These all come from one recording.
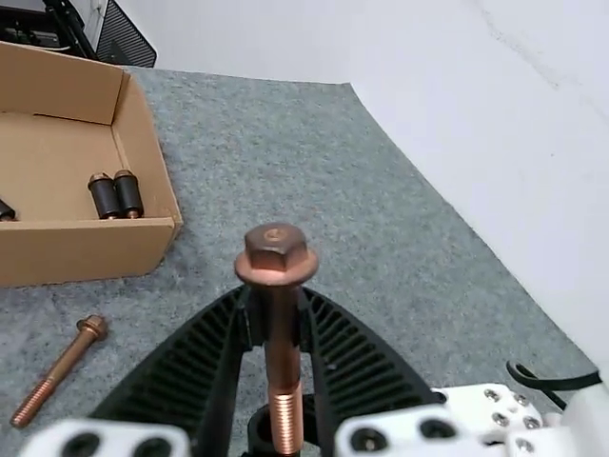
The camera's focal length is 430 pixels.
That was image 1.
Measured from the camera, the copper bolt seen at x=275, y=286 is 11.4 centimeters away.
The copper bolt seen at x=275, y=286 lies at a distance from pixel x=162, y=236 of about 23.9 centimeters.
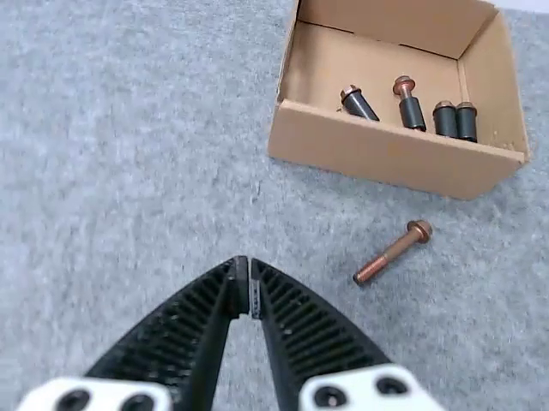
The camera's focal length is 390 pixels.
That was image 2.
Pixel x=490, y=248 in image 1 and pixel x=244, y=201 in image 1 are 35.8 centimeters apart.
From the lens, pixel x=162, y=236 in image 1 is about 33.4 centimeters away.
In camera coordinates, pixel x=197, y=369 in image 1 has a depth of 9.4 centimeters.
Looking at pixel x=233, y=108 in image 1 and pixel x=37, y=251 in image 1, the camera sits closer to pixel x=37, y=251 in image 1.
